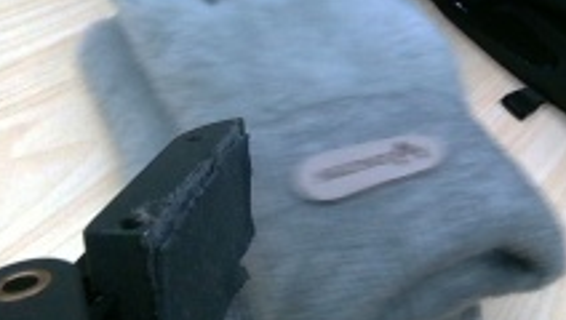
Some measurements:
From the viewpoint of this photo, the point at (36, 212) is 8.3 inches away.
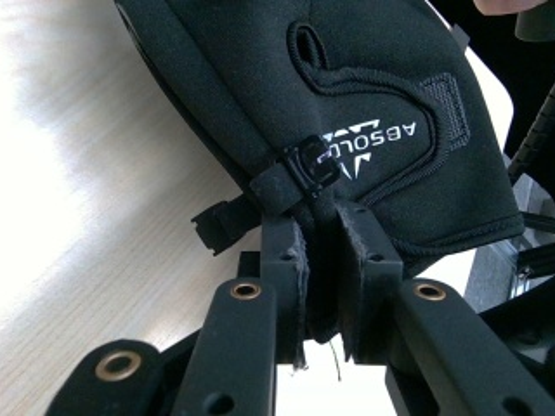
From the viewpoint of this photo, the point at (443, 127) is 4.9 inches away.
